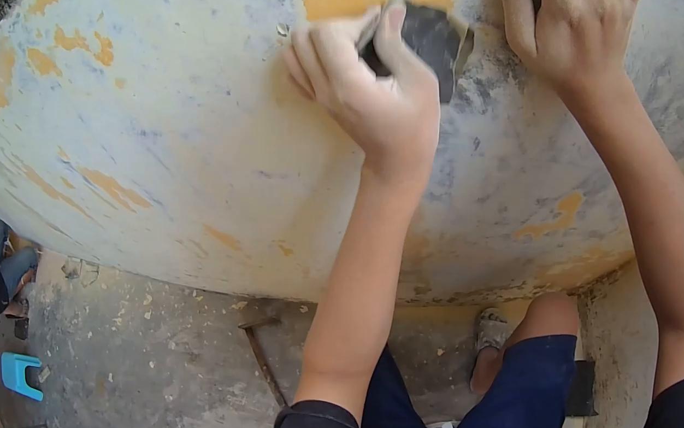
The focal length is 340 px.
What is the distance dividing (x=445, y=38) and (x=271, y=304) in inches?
42.75

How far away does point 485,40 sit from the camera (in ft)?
0.702

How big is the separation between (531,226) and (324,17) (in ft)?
1.451

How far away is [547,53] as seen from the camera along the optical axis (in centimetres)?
17.2

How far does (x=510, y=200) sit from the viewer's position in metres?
0.419

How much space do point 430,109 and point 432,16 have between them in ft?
0.226

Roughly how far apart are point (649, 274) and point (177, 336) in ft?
4.515

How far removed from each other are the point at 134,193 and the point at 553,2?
63.8cm

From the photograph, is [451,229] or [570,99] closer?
[570,99]

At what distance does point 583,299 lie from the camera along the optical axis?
84.8cm

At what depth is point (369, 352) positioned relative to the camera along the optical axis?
0.325 m

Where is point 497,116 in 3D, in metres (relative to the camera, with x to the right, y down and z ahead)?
(0.147, -0.091, 0.286)

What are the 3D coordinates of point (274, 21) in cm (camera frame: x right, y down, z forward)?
(-5.5, -14.4, 22.2)

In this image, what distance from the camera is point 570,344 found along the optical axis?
45.6 centimetres

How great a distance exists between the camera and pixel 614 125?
0.183m

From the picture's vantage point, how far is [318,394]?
310 millimetres

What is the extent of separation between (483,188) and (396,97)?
0.246 metres

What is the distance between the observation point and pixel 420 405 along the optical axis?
90.4 centimetres

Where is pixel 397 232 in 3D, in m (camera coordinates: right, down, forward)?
(0.046, 0.015, 0.276)
